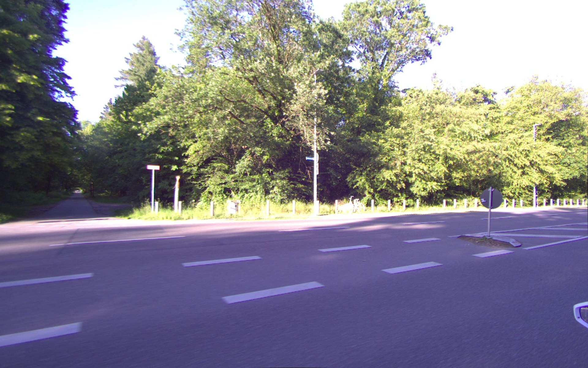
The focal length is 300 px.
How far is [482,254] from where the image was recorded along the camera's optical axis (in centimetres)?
686

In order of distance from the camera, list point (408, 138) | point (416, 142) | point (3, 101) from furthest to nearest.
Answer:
1. point (408, 138)
2. point (416, 142)
3. point (3, 101)

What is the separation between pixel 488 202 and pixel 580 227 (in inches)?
239

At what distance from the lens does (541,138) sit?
112ft

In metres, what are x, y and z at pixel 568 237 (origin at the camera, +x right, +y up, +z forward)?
(8.57, -1.54, 9.50)

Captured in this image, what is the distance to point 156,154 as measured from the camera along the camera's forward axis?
65.5 ft

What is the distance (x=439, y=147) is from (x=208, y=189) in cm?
1831

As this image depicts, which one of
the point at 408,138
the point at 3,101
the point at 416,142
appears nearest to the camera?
the point at 3,101

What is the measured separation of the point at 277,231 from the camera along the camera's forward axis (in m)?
9.37

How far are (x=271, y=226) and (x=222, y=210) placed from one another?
701cm

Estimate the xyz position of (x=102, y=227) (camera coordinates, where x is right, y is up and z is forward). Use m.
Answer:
(-6.16, -1.26, 9.56)

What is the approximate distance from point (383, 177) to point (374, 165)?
218cm

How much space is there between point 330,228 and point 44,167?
18575 millimetres

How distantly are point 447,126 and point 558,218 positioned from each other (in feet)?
39.5

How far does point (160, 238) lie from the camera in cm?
783

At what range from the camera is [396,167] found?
23352 millimetres

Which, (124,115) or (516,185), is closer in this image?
(516,185)

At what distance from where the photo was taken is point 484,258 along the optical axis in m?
6.42

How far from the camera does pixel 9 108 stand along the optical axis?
15.5 meters

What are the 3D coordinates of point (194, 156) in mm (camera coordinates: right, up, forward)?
(-7145, 1975, 21120)

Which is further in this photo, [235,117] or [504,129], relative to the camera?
[504,129]

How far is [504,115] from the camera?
4246 centimetres

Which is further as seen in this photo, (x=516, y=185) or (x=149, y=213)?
(x=516, y=185)
